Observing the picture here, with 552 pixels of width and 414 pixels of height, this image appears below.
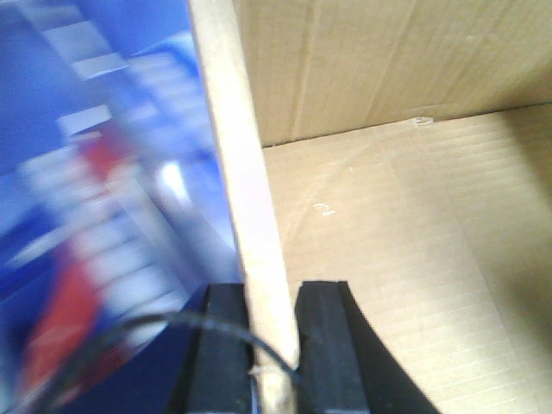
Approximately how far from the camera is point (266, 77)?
25.3 centimetres

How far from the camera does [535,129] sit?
1.161 ft

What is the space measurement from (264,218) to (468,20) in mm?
210

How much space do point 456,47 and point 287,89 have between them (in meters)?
0.11

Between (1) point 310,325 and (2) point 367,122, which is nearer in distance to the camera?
(1) point 310,325

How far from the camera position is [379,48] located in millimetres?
253

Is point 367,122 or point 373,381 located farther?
point 367,122

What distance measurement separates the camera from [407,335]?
279 mm

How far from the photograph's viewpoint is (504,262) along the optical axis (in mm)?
306

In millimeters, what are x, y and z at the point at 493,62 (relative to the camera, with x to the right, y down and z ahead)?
(155, -86, 289)

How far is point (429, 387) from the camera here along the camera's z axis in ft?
0.89

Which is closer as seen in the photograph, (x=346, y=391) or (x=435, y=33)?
(x=346, y=391)

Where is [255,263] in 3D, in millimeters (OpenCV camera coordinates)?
(-2, 18, 102)

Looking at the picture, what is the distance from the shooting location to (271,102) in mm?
278

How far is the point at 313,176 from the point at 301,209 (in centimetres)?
2.9

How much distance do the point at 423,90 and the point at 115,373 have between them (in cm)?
28.8

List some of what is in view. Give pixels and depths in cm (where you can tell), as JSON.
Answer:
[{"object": "thin black cable", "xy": [113, 341]}, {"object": "carton", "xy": [242, 172], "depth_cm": 11.0}]

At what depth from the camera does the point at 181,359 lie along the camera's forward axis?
0.08 metres
